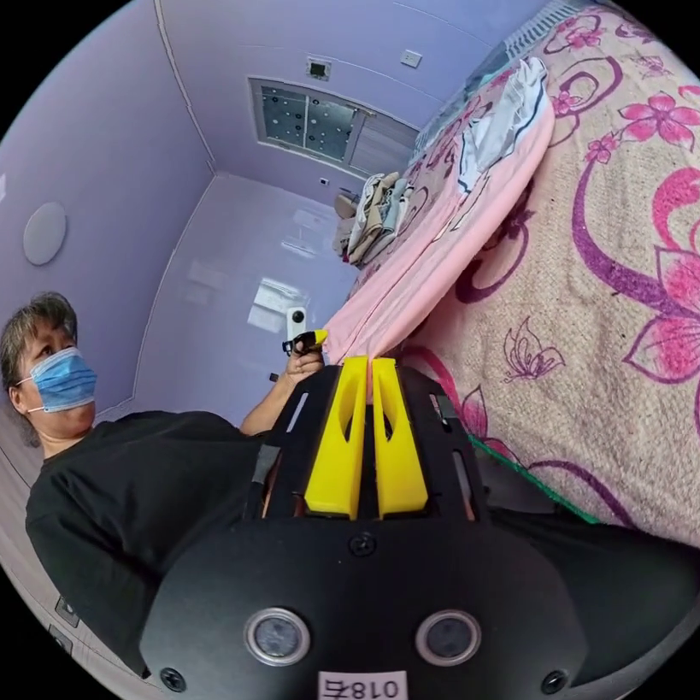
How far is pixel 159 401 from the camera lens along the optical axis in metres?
2.546

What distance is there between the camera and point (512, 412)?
0.177 m

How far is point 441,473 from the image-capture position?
62 mm

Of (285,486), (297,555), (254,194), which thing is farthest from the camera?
(254,194)

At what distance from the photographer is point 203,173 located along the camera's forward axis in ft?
7.308

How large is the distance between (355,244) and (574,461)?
3.295 ft

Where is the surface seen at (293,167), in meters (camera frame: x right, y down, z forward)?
(-0.635, -1.942, 2.143)

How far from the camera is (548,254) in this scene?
0.163 meters

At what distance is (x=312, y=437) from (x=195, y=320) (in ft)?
10.335

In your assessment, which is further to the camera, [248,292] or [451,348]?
[248,292]

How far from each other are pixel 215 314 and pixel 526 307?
3.054 m

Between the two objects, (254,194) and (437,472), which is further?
(254,194)

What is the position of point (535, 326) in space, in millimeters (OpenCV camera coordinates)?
(152, -21, 162)

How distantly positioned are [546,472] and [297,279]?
9.615 feet

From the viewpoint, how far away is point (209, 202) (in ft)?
8.205

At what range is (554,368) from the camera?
0.462 feet

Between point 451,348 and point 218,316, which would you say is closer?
point 451,348

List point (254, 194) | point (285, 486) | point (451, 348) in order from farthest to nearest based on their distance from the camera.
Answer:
point (254, 194), point (451, 348), point (285, 486)

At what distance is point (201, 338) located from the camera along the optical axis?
2617mm

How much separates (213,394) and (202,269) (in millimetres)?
1514

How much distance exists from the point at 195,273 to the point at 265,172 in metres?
1.453

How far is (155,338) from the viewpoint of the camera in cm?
249.6

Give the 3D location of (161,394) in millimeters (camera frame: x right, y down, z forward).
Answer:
(-2448, 537, 2550)
